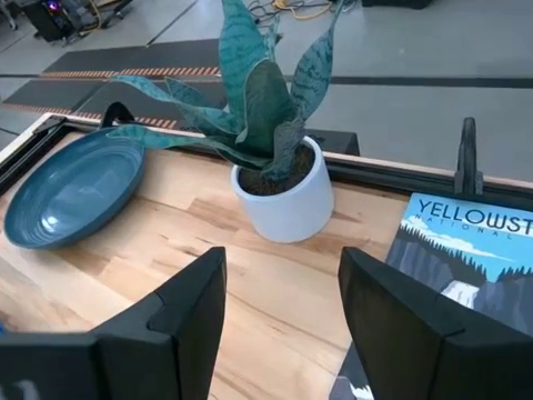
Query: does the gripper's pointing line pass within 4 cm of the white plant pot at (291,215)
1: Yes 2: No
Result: 2: No
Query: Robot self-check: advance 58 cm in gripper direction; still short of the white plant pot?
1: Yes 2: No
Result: 2: No
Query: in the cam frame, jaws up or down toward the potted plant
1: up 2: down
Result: 1: up
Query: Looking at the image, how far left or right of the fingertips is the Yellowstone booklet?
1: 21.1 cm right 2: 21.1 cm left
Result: 1: 21.1 cm right
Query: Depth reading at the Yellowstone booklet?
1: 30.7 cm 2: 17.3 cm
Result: 1: 30.7 cm
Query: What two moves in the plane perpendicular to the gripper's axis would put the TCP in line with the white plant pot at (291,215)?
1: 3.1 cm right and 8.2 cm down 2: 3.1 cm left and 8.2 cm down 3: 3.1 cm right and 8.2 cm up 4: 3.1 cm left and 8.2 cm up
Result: 1: 3.1 cm right and 8.2 cm down
